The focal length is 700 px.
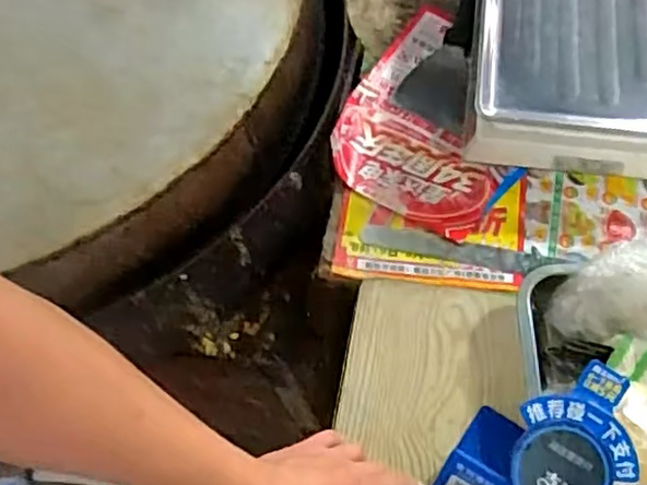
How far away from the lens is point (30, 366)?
0.405 metres

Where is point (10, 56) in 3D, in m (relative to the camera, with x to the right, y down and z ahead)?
(-0.271, -0.163, 0.687)

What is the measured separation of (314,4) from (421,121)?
0.590 feet

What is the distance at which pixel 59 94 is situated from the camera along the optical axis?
0.685 metres

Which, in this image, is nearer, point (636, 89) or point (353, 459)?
point (353, 459)

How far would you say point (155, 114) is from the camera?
0.703m

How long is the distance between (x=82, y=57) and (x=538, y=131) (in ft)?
1.481

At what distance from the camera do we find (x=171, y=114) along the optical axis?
706 mm

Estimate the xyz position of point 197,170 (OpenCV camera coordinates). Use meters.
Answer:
(-0.115, -0.066, 0.695)

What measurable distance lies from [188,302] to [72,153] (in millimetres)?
205

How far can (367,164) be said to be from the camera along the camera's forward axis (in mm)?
833

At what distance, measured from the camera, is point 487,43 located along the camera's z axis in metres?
0.816

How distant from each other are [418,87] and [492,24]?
117 mm

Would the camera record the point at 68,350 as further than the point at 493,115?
No

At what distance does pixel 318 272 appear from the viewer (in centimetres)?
77.3

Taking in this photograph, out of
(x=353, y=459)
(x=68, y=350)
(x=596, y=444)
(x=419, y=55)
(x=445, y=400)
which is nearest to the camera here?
(x=68, y=350)

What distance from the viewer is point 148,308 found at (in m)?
0.804

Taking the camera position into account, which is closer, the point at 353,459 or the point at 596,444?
the point at 596,444

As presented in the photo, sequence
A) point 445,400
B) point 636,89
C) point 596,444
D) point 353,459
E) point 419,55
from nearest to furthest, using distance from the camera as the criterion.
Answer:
point 596,444
point 353,459
point 445,400
point 636,89
point 419,55

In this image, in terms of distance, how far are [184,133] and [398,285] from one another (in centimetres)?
26.1

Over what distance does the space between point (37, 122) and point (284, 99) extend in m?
0.235

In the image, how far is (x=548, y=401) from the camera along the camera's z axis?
0.520m

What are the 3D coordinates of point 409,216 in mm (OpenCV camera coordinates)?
(99, -29, 794)
